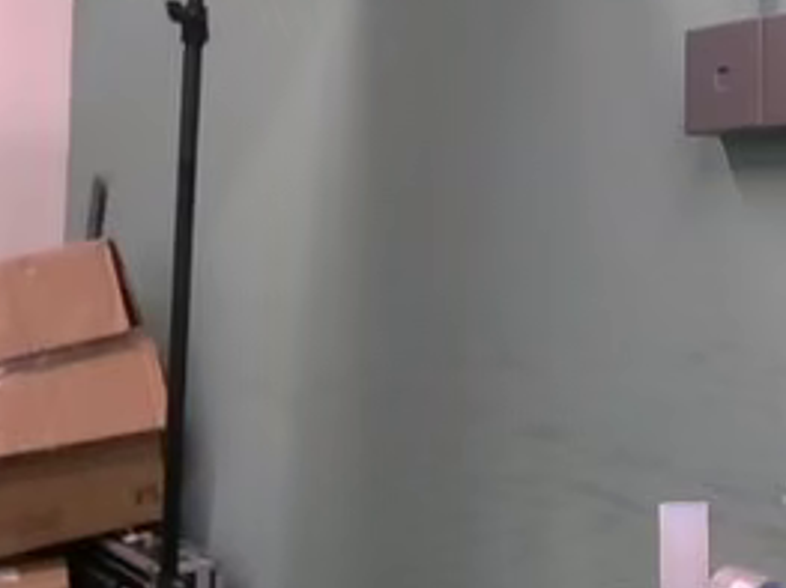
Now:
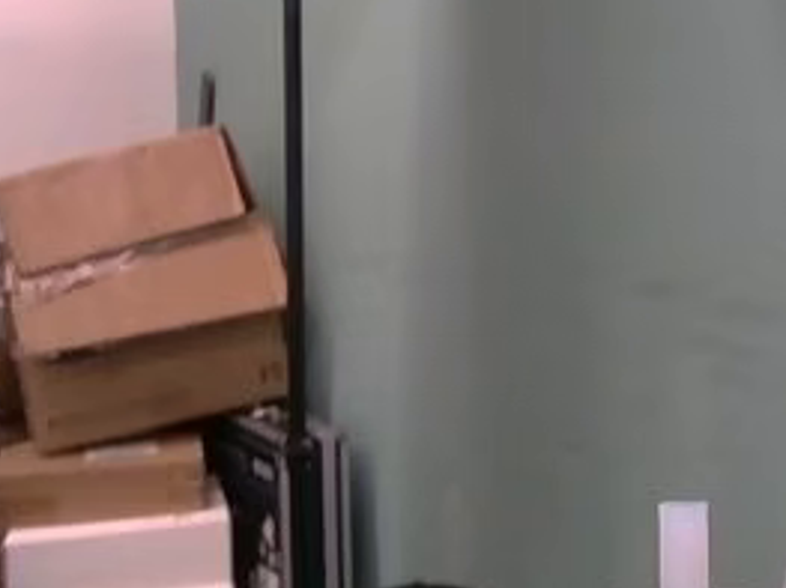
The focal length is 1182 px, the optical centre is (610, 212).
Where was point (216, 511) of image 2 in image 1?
out of view
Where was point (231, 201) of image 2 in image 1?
[115, 317]
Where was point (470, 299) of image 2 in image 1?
[356, 432]
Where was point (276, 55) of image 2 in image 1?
[171, 168]
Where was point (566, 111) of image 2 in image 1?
[460, 250]
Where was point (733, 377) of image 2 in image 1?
[616, 529]
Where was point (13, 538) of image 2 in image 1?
out of view
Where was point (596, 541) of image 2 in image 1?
out of view
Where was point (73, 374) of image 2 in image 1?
out of view
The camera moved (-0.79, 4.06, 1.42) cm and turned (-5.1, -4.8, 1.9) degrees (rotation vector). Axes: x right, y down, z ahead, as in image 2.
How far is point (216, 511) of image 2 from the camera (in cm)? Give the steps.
Match in image 1: out of view, so can't triangulate
Estimated depth ≈ 176.8 cm
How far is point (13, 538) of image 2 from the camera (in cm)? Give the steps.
Match in image 1: out of view, so can't triangulate
Estimated depth ≈ 165.5 cm
